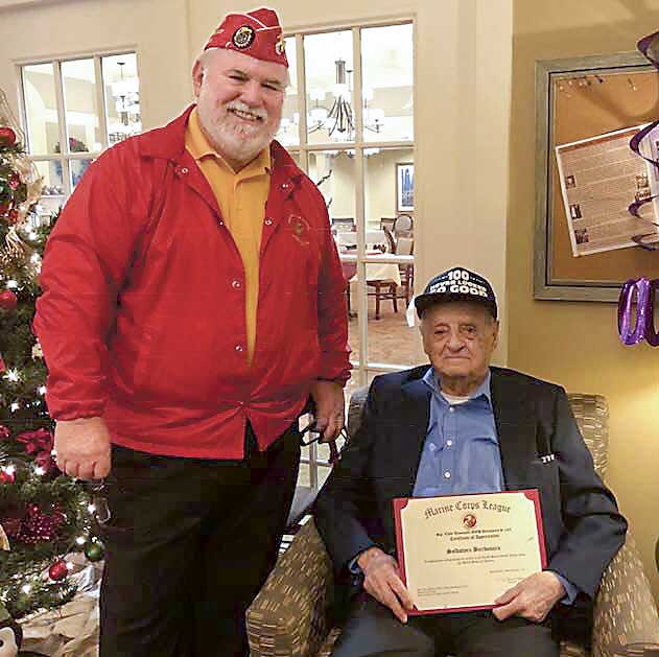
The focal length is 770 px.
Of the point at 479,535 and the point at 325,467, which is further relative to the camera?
the point at 325,467

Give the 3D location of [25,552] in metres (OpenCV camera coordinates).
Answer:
(-0.80, 0.59, 2.04)

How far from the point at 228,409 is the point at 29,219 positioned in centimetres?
96

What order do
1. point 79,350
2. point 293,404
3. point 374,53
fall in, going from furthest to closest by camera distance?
point 374,53 > point 293,404 > point 79,350

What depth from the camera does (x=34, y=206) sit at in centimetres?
205

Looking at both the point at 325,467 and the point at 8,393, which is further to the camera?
the point at 325,467

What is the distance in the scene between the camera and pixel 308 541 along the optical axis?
1.66 meters

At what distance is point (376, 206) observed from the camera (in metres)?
2.18

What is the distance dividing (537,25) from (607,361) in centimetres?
85

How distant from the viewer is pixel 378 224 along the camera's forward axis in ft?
7.27

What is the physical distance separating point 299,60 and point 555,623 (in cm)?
157

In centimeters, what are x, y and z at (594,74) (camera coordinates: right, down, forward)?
(63, -60, 183)

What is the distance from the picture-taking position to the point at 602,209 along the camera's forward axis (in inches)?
73.6

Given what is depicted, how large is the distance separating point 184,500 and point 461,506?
1.82 feet

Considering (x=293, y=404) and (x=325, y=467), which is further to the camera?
(x=325, y=467)

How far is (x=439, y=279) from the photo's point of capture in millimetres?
1711

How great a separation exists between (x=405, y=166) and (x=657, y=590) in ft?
4.33

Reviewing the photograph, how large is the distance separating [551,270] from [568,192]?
19 cm

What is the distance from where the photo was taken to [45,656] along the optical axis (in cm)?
208

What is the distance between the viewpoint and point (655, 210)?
1.83 m

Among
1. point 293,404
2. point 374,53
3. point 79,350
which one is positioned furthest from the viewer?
point 374,53

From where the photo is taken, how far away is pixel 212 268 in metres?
1.48

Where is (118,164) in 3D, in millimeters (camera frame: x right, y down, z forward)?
(-391, -304, 1437)
